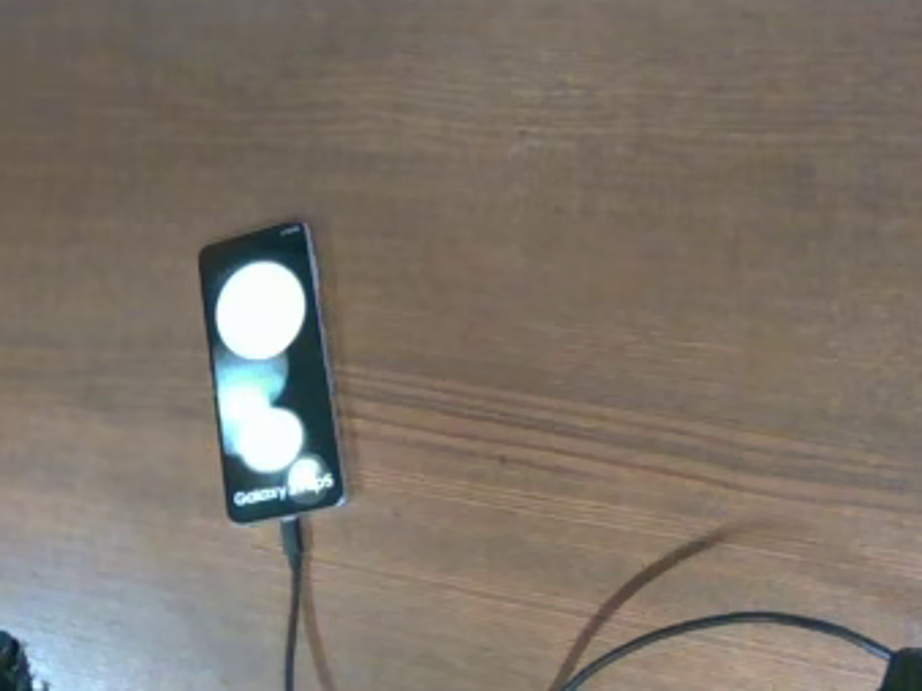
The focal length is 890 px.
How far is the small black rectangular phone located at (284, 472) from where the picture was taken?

Approximately 482 millimeters

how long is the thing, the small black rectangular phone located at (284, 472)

Approximately 162 millimeters

